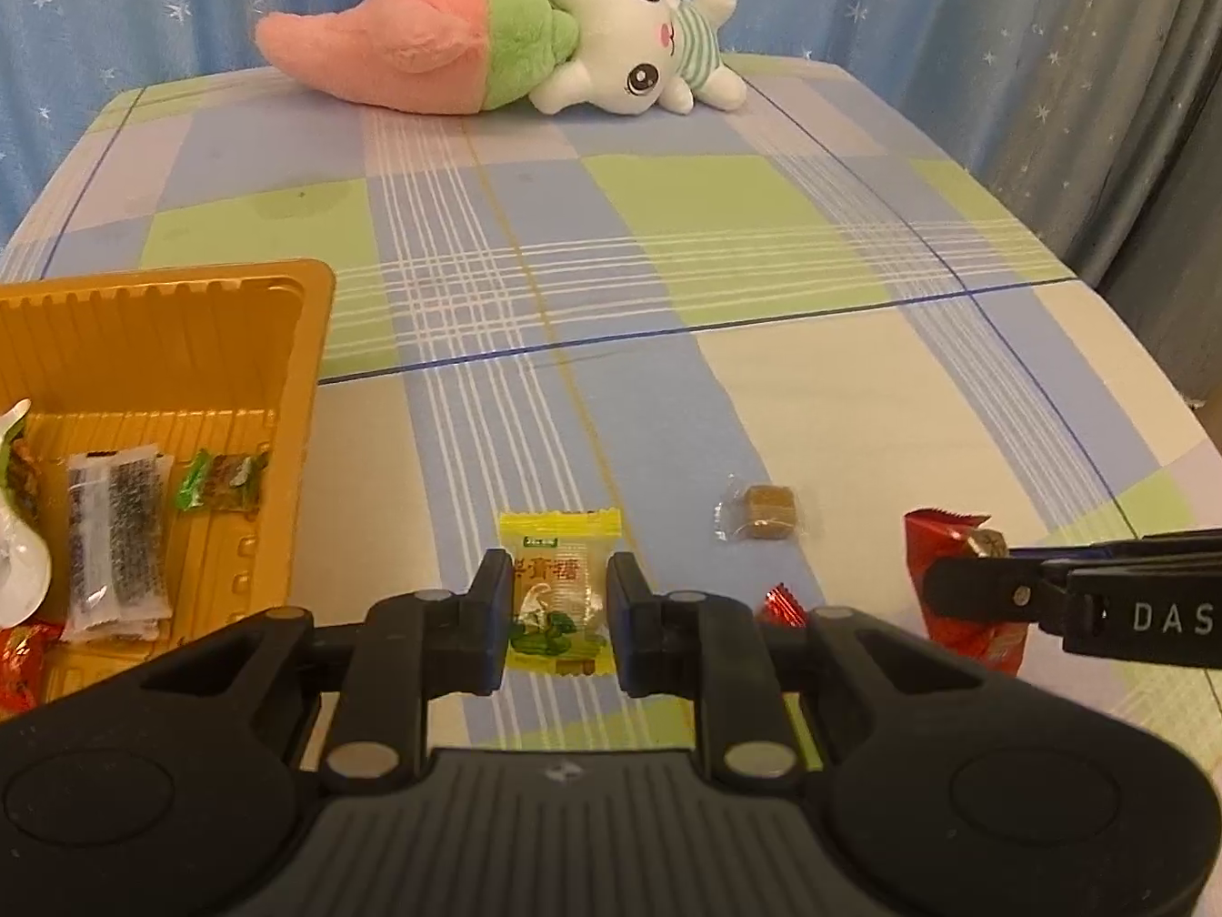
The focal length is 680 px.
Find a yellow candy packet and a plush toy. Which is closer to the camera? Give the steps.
Yellow candy packet: pixel (562, 549), depth ≈ 15.6 cm
Plush toy: pixel (461, 28), depth ≈ 39.3 cm
Comparison: 15.6 < 39.3
Closer to the camera: yellow candy packet
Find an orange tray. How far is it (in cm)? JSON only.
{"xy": [188, 361], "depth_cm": 26.6}
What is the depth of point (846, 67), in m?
0.808
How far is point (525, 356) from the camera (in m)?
0.324
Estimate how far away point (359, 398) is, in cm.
29.9
